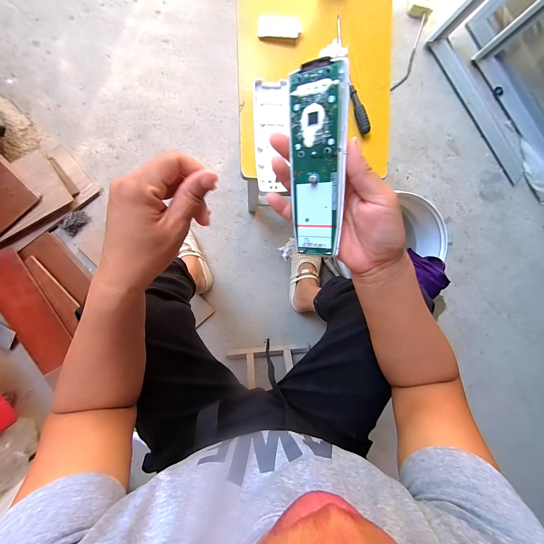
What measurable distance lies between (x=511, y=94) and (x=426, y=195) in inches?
16.26

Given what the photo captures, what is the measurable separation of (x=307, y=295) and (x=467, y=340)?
70.6 cm

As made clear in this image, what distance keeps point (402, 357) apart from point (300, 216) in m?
0.208

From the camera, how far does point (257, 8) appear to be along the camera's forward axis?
1.121 ft

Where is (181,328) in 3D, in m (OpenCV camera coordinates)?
(-0.154, 0.095, 0.406)

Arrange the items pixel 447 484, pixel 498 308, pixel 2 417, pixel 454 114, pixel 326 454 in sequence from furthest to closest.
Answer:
pixel 498 308 → pixel 454 114 → pixel 2 417 → pixel 326 454 → pixel 447 484

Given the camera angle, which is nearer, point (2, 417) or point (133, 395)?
point (133, 395)

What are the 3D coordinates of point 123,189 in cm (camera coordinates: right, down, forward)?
(-11.5, -6.4, 18.5)

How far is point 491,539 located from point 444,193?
37.10 inches

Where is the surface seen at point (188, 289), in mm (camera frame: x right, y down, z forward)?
(-184, 39, 527)

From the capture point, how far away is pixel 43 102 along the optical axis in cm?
71.3

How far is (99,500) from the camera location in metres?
0.194

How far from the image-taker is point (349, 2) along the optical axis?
0.358m

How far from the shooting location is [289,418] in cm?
42.5

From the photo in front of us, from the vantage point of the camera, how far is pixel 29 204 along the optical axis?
2.293 feet

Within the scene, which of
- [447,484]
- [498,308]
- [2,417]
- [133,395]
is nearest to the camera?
[447,484]

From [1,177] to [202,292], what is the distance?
2.096 feet

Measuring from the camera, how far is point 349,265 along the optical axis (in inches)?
9.79

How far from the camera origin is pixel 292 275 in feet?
2.610

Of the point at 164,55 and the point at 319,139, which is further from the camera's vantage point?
the point at 164,55

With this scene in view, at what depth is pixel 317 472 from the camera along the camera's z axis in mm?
217

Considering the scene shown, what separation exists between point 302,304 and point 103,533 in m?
0.623
